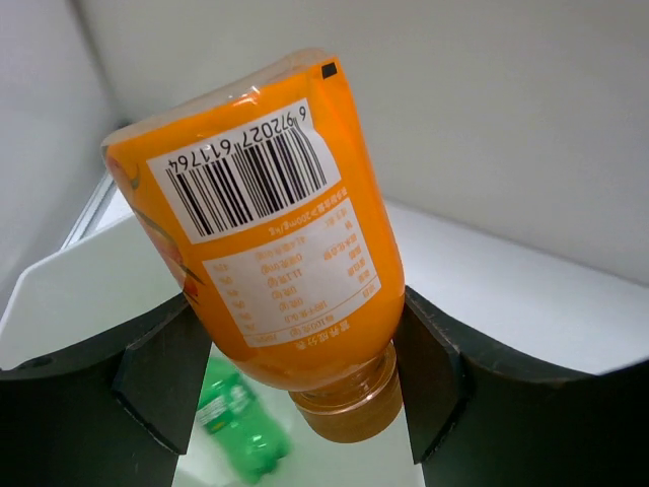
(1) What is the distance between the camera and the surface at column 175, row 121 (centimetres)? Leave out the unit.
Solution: 7.8
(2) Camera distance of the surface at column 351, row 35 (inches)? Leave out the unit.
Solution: 15.7
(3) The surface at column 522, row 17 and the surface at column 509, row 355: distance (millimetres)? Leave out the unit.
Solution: 388
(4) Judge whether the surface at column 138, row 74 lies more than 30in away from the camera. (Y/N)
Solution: N
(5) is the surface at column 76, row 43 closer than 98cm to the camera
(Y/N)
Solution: Y
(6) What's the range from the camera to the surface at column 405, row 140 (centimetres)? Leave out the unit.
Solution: 49.2
